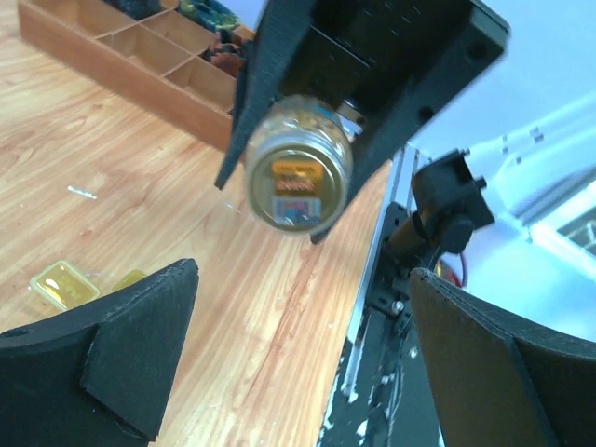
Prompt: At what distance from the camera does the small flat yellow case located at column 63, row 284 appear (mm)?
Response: I'd say 262 mm.

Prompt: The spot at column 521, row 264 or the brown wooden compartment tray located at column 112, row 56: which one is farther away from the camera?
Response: Probably the spot at column 521, row 264.

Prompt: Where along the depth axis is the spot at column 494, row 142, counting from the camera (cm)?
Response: The depth is 37.1 cm.

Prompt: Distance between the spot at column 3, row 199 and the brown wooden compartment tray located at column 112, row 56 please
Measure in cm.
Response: About 20.7 cm, straight-line.

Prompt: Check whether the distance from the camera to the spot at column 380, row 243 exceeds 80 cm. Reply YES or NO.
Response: NO

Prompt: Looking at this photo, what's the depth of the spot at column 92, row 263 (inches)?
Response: I'd say 12.1 in.

